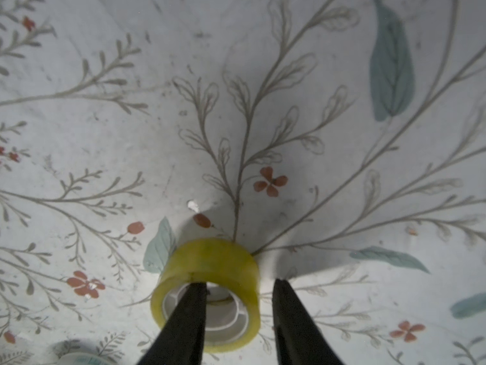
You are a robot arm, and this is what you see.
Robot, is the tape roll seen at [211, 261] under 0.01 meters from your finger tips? no
